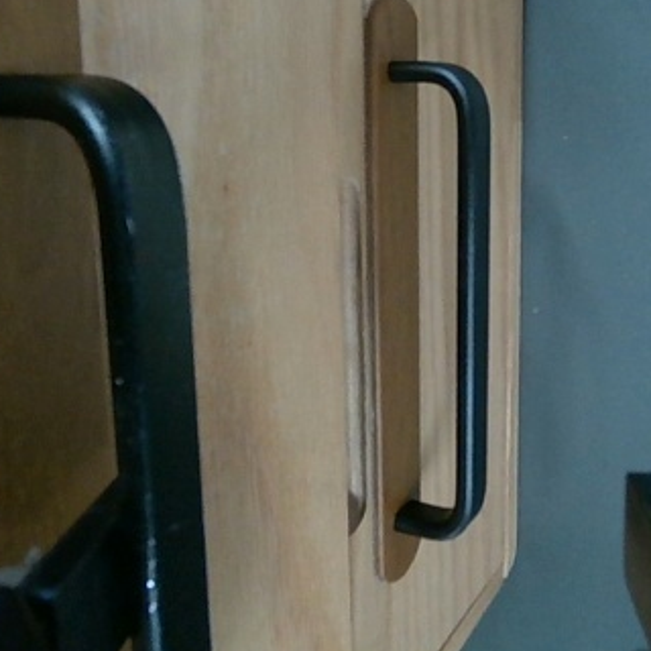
Operator question: is the black handle near (121,135) to the gripper's left in this view? Yes or no?
Answer: yes
